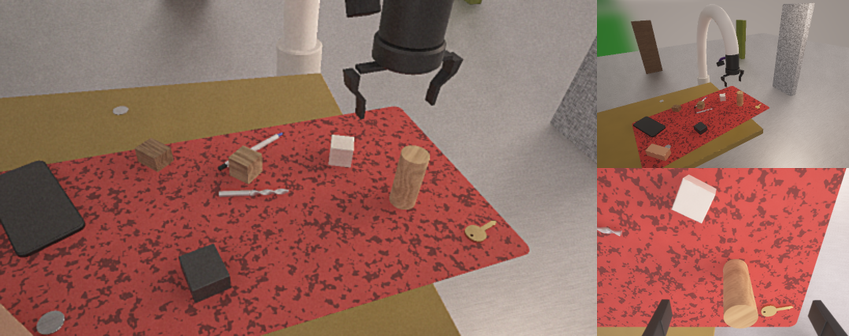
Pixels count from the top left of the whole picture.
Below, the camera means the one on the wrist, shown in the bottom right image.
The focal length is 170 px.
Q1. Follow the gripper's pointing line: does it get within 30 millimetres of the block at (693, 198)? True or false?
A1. False.

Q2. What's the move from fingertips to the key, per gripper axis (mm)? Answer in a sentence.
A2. Your fingertips get to the key if you move the hand 64 millimetres right, 122 millimetres down and 107 millimetres forward.

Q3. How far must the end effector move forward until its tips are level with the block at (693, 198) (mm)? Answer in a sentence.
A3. Along the tool axis, the block at (693, 198) sits beyond the tool tip by 77 millimetres.

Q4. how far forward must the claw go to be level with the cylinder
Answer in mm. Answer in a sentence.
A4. The cylinder lies ahead of the gripper tips, along the gripper axis, by 44 millimetres.

